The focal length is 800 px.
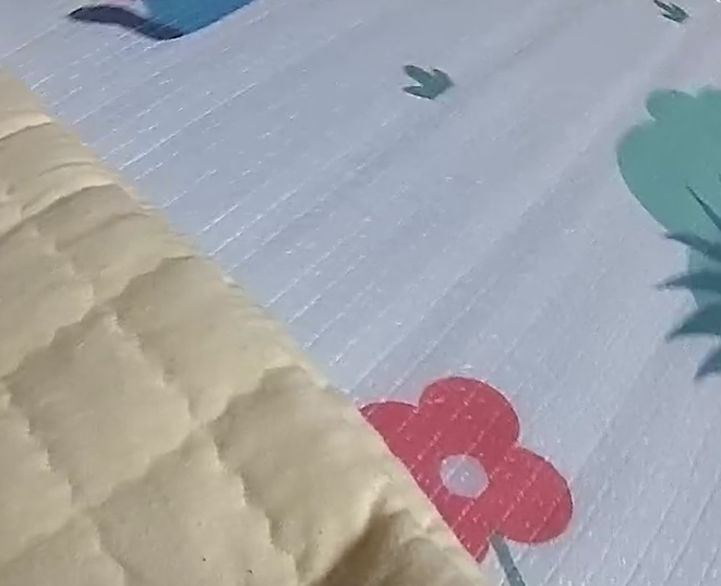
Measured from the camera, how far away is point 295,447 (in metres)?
0.151

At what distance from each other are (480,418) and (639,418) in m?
0.049

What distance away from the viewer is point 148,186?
10.27 inches

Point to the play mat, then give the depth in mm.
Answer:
(567, 175), 291 mm

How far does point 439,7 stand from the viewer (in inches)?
14.72

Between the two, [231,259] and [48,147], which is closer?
[48,147]

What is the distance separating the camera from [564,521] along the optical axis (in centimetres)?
19.4

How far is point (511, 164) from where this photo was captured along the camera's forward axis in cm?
29.0

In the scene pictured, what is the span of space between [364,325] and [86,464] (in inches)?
4.11

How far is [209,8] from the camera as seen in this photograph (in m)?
0.351

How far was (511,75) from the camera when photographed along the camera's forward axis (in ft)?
1.098

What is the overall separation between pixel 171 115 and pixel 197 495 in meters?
0.186

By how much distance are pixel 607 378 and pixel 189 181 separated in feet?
0.475

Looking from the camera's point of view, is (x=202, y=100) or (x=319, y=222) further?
(x=202, y=100)

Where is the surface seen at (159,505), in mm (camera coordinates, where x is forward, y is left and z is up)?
(138, 35, -38)

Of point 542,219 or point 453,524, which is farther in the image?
point 542,219

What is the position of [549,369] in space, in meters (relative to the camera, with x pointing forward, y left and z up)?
(0.227, -0.054, -0.020)

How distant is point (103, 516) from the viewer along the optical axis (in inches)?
5.28
